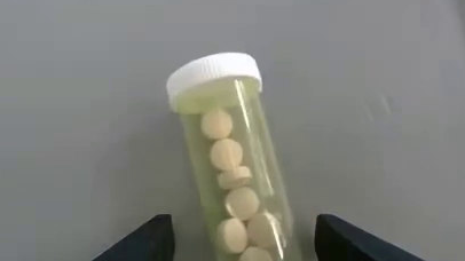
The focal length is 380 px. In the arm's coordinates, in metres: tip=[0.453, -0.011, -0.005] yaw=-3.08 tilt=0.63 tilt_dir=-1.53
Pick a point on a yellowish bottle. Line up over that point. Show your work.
Yellowish bottle: at (236, 207)
Spot straight below the gripper: (252, 235)
Error right in the image ≈ -0.006 m
Error up in the image ≈ 0.006 m
Image right, in the arm's axes = (cos(yaw), sin(yaw)) = (cos(-3.08), sin(-3.08)) = (-0.998, -0.062)
Image up, in the arm's axes = (-sin(yaw), cos(yaw)) = (0.062, -0.998)
Move = error right * image right + error up * image up = -0.006 * (-0.998, -0.062) + 0.006 * (0.062, -0.998) = (0.006, -0.006) m
Goal = tip + move = (0.453, -0.011) + (0.006, -0.006) = (0.459, -0.017) m
Length of the move = sqrt(0.006^2 + (-0.006)^2) = 0.008 m
Lined up before the move (within 0.02 m)? 0.008 < 0.02, so yes
